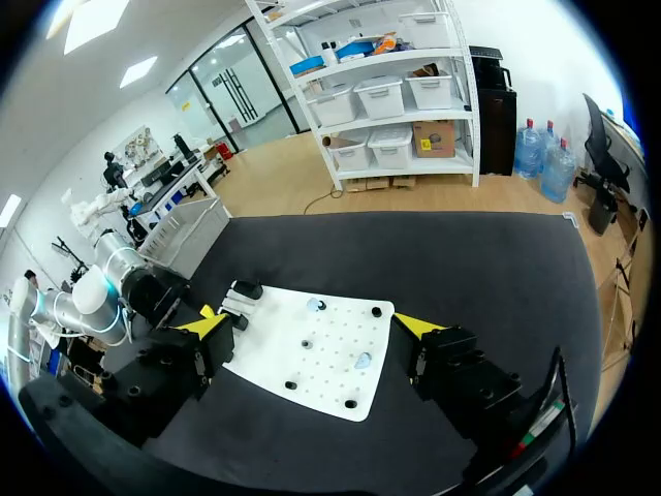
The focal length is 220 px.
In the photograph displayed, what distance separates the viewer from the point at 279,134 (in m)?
3.601

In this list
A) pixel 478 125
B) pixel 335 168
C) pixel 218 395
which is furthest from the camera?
pixel 335 168

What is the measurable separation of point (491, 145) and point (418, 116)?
0.627 metres

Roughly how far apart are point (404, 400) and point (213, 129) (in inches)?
192.67

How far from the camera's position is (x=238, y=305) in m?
0.360

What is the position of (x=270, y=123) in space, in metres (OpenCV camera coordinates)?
(-0.860, -2.127, 3.476)

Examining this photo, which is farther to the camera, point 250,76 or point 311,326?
point 250,76

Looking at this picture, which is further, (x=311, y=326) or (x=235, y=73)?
(x=235, y=73)

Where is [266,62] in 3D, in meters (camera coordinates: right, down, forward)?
(-0.789, -2.779, 2.481)

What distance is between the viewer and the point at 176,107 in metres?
3.324

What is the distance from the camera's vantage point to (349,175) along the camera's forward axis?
5.578 feet

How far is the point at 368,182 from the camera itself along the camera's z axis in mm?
1717

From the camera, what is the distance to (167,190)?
4.926 ft

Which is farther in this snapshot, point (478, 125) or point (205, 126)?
point (205, 126)

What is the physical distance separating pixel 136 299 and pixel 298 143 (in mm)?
3272

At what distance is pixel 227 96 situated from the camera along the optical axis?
310.6cm

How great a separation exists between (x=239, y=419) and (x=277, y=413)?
66 millimetres

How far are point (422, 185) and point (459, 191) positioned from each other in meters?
0.294

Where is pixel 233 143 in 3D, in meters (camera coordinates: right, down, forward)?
(-1.723, -2.019, 3.942)

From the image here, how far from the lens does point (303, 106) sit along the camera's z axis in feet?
4.371

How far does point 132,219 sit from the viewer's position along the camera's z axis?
2233 millimetres

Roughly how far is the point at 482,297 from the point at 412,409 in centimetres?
16.4

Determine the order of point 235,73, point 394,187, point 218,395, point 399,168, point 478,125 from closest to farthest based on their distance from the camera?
point 218,395
point 478,125
point 399,168
point 394,187
point 235,73
